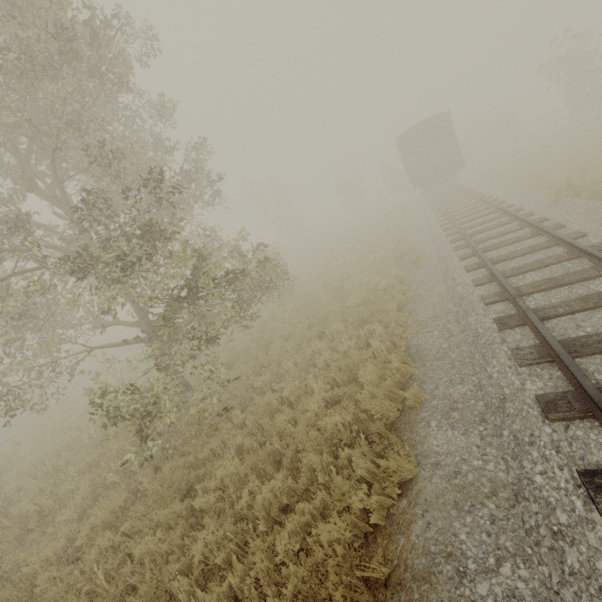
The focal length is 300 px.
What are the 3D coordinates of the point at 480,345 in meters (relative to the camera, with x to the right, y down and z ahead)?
(3.07, 0.77, 5.16)

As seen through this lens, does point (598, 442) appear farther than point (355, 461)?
No

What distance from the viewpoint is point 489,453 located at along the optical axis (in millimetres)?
3527

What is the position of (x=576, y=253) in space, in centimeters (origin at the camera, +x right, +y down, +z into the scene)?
(569, -98, 622)

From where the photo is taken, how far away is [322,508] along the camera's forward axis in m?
4.45

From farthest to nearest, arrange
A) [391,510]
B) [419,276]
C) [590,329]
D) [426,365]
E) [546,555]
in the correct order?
[419,276]
[426,365]
[590,329]
[391,510]
[546,555]

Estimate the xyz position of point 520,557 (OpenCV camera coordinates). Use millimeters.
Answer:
(1901, 2219, 2605)

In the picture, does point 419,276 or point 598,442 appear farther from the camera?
point 419,276

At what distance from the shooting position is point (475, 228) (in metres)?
11.0

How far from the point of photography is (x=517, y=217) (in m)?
9.54

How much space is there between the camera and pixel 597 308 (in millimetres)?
4629

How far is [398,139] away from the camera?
67.9 feet

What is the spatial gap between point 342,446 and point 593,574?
3127 mm

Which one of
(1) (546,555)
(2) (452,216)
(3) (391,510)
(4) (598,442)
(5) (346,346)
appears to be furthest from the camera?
(2) (452,216)

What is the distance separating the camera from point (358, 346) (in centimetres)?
794

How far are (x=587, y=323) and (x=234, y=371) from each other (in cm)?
843

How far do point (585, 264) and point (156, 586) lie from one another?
9.14 meters

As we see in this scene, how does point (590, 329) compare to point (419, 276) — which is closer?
point (590, 329)

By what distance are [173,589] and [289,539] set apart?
6.10ft

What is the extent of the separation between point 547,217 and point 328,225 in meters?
33.8

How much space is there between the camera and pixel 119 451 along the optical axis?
8.27 m

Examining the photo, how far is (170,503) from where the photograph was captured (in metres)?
5.62
